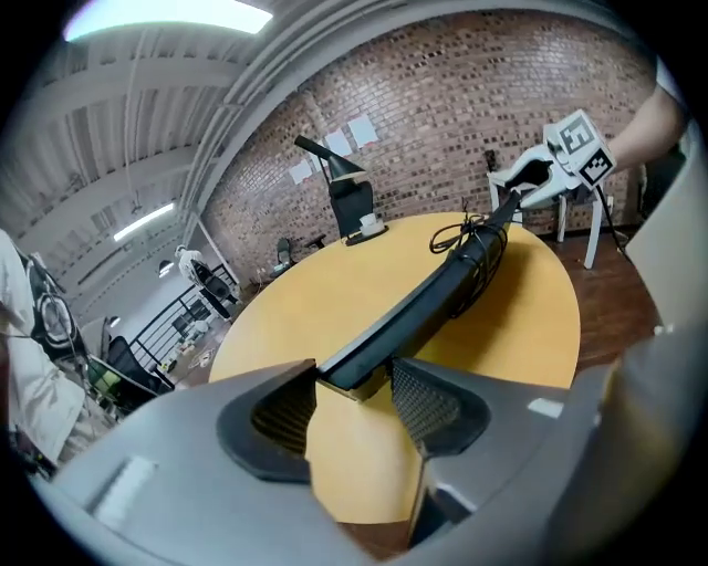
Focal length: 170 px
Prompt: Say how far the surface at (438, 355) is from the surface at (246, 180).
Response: ~3263 mm

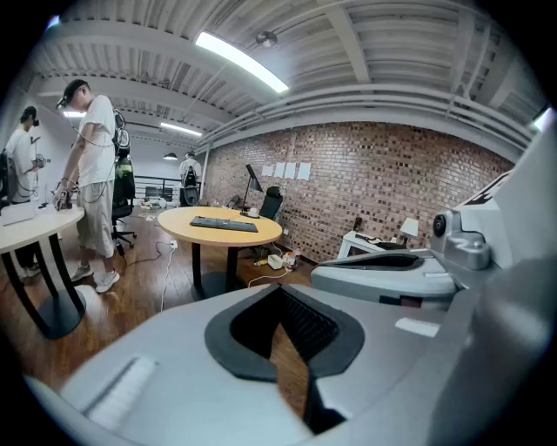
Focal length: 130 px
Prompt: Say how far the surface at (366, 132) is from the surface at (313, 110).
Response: ~1103 mm

